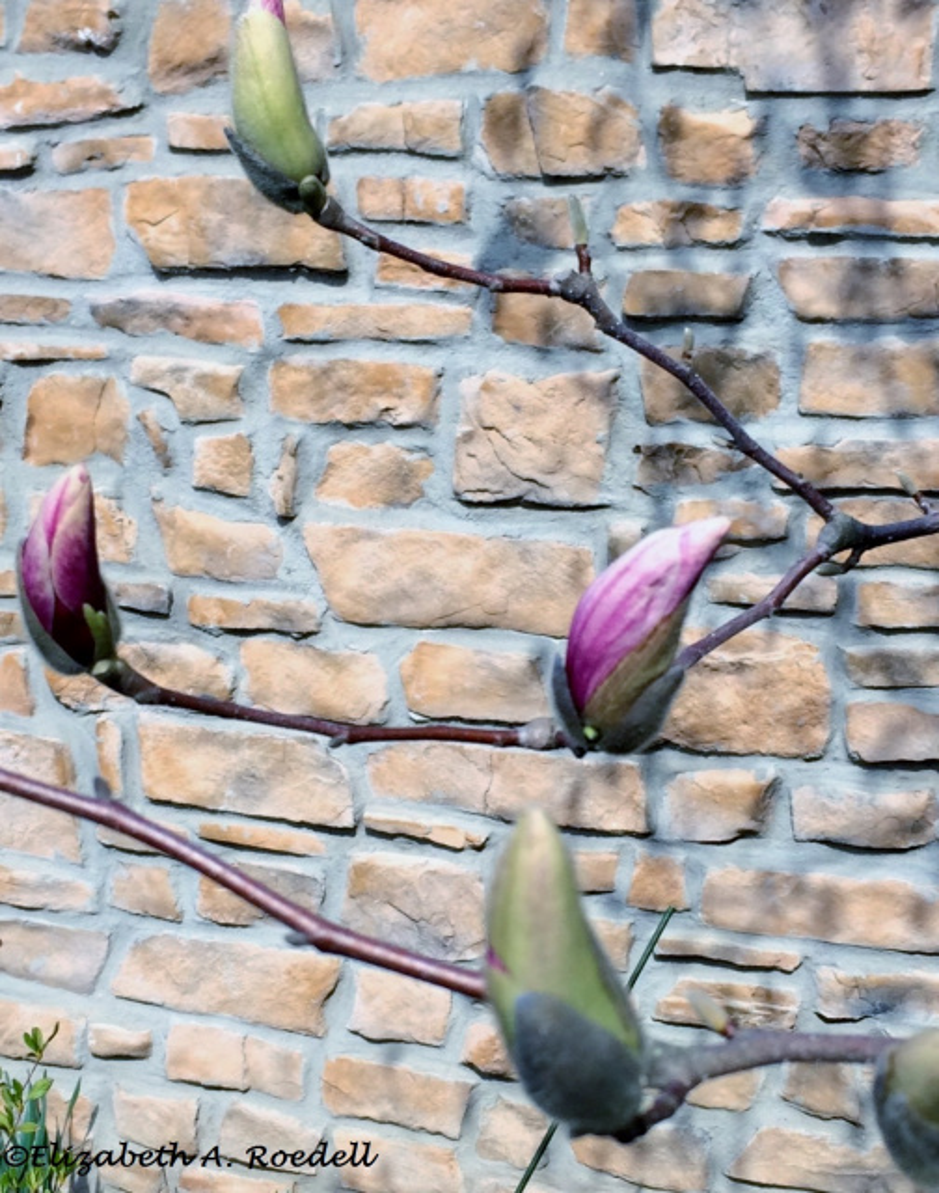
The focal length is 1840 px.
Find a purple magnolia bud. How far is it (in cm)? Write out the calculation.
Position in the image: (636, 630)
Endpoints: (587, 740), (690, 522)
Apparent size = sqrt((690 - 587)^2 + (740 - 522)^2) = 241 px
True size ≈ 6.0 cm
Depth = focal length * true size / apparent size = 1840 * 6.0 / 241 = 45.8 cm
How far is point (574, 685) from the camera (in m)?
0.467
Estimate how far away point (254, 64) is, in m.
0.524
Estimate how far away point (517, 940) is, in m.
0.384
